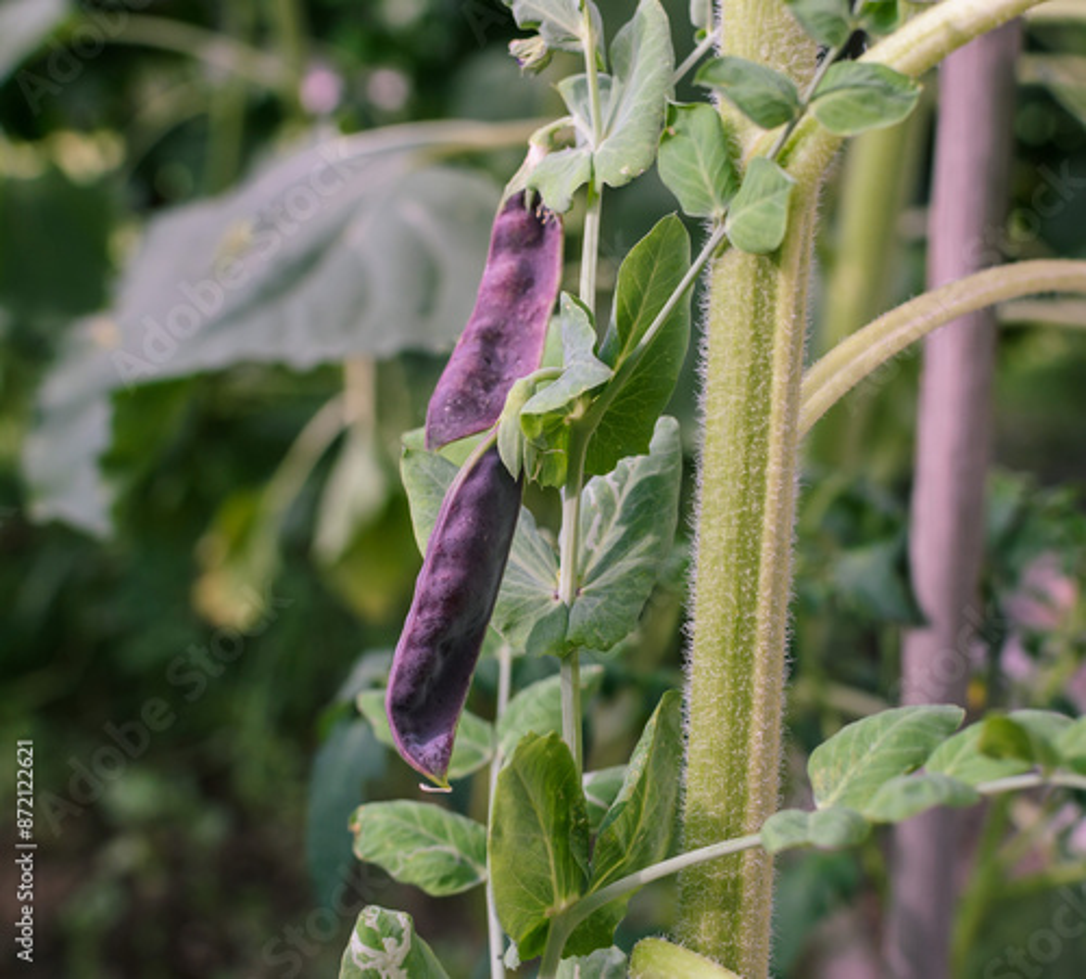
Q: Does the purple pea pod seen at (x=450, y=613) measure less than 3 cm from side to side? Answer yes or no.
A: yes
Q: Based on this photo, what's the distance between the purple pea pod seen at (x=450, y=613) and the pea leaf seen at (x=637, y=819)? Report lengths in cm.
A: 6.5
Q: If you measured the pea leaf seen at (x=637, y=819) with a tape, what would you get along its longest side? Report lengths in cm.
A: 5.9
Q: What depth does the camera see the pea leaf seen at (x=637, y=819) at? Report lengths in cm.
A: 38.8
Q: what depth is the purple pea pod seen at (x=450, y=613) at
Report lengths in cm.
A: 36.7
